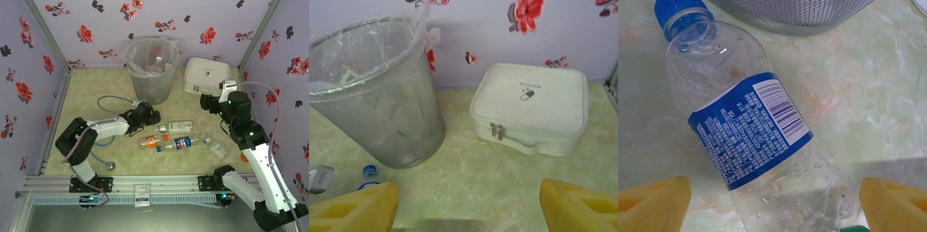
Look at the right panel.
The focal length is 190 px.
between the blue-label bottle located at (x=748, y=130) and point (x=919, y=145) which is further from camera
Point (x=919, y=145)
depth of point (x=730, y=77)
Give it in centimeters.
About 9.0 centimeters
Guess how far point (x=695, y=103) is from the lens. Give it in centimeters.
About 8.9 centimeters
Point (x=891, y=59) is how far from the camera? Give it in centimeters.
About 22.1 centimeters
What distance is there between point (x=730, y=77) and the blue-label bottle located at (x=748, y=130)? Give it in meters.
About 0.027 meters
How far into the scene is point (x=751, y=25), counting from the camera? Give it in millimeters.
About 153 millimeters
